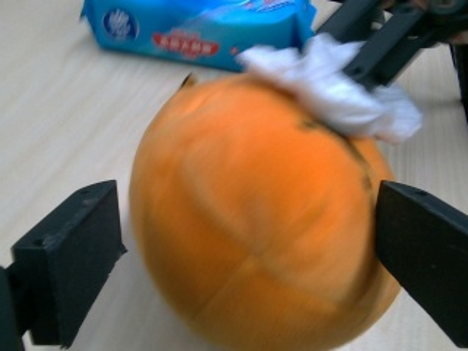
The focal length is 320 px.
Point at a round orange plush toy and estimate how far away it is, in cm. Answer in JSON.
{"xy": [253, 186], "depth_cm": 9.3}
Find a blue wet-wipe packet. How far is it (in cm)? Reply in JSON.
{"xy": [198, 32], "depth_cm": 27.3}
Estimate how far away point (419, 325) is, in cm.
16.8
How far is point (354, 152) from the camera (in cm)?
11.0
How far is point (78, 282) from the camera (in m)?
0.071
